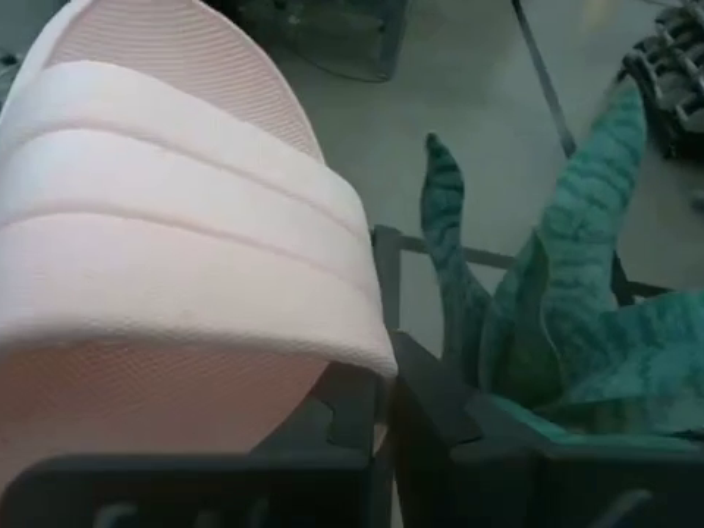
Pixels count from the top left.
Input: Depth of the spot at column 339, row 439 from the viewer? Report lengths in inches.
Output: Looks like 2.4 inches.
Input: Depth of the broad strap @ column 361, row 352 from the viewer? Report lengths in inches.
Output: Looks like 3.6 inches.
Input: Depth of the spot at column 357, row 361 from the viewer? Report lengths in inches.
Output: Looks like 3.5 inches.
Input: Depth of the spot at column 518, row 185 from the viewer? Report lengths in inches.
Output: Looks like 80.8 inches.
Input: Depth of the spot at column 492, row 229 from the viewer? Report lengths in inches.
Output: Looks like 72.1 inches.
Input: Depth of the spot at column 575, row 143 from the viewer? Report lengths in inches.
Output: Looks like 92.9 inches.
